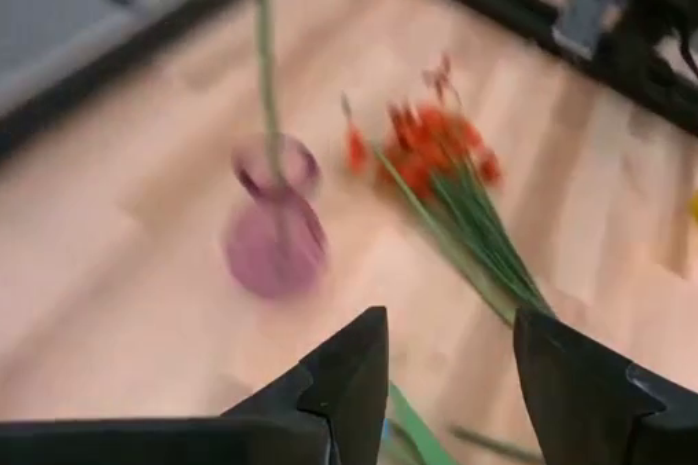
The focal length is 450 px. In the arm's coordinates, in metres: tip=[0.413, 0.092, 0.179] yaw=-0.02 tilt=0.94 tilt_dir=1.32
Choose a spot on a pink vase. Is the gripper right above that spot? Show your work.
Pink vase: at (275, 235)
Going straight down, the gripper lands at: (336, 443)
Gap right in the image ≈ -0.051 m
Gap up in the image ≈ 0.089 m
Image right, in the arm's axes = (cos(yaw), sin(yaw)) = (cos(-0.02), sin(-0.02)) = (1.000, -0.020)
Image up, in the arm's axes = (-sin(yaw), cos(yaw)) = (0.020, 1.000)
Move = gap right * image right + gap up * image up = -0.051 * (1.000, -0.020) + 0.089 * (0.020, 1.000) = (-0.049, 0.090) m
New position = tip + move = (0.413, 0.092) + (-0.049, 0.090) = (0.364, 0.182) m
Distance to move = sqrt((-0.049)^2 + 0.090^2) = 0.102 m
Lined up (within 0.02 m)? 0.102 >= 0.02, so no
